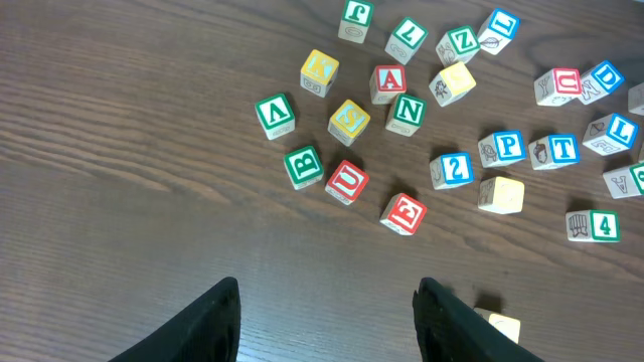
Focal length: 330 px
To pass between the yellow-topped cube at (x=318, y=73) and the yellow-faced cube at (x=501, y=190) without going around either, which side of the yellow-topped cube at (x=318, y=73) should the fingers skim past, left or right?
Right.
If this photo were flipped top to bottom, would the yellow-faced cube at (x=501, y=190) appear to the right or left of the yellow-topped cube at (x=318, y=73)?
Right.
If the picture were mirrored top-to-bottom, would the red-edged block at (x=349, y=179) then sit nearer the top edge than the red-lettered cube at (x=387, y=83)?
Yes.
